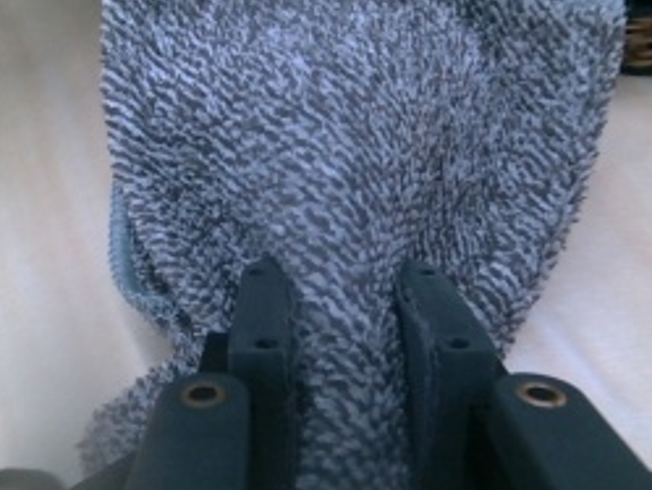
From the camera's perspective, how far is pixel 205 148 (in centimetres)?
10.9

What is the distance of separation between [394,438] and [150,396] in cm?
4.0

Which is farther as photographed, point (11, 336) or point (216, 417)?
point (11, 336)

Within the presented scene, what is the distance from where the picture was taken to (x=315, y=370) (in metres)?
0.088

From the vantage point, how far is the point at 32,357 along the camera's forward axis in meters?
0.142

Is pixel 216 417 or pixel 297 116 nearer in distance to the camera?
pixel 216 417

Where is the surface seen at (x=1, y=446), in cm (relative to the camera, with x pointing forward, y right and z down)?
(13.2, -8.0, 4.9)

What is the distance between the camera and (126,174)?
109 mm

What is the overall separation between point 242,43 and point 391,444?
0.082m

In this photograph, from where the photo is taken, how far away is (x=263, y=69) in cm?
11.3

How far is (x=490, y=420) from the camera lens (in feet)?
0.224

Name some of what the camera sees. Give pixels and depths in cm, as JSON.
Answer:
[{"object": "cloth", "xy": [349, 153], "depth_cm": 10.2}]

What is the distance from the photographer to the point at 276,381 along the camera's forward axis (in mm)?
72

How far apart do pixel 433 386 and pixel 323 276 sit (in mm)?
28

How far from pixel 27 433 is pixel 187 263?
2.87 inches

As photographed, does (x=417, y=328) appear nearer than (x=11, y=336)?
Yes

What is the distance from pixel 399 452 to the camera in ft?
0.277

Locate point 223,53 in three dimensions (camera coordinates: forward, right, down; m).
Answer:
(0.115, -0.021, -0.038)
